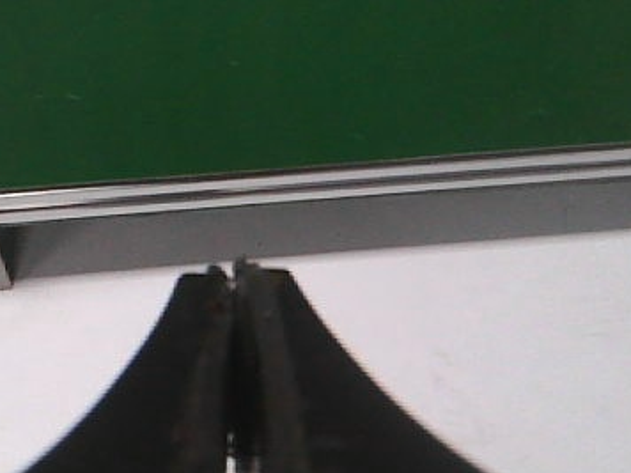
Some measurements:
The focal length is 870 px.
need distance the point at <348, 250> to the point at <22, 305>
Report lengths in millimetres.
Approximately 136 millimetres

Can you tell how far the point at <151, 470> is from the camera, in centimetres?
Approximately 7.3 centimetres

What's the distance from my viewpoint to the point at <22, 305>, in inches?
Approximately 13.5 inches

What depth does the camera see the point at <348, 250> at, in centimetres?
Approximately 37.6 centimetres

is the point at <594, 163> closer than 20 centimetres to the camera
No

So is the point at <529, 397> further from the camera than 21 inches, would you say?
No

